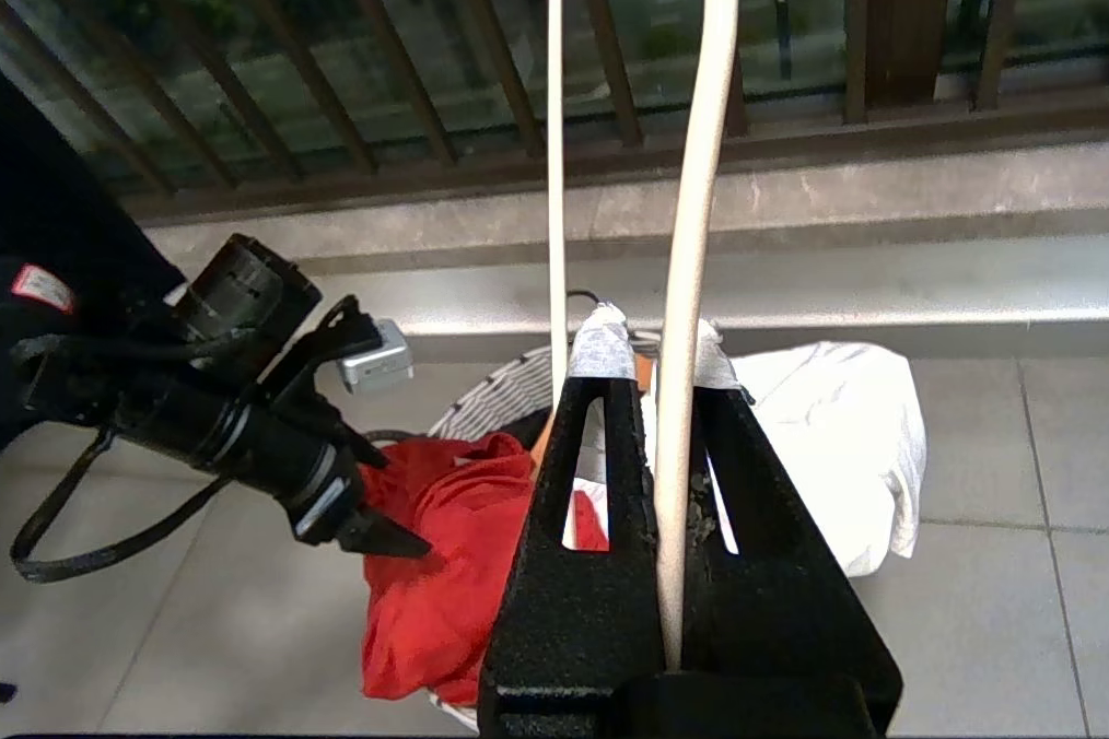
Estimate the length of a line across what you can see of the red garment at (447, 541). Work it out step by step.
Physical span ≈ 20.2 cm
Endpoints: (446, 701), (448, 441)
Span in pixels = √((448 − 446)² + (701 − 441)²) = 260 px
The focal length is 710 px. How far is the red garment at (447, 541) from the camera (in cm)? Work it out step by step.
Depth = focal length × physical span ÷ span in pixels = 710 × 20.2 ÷ 260 = 55.2 cm
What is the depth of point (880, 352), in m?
0.506
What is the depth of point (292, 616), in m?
1.029
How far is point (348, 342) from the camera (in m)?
0.377
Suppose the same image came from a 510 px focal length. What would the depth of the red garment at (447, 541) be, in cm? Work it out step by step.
Depth = focal length × physical span ÷ span in pixels = 510 × 20.2 ÷ 260 = 39.6 cm
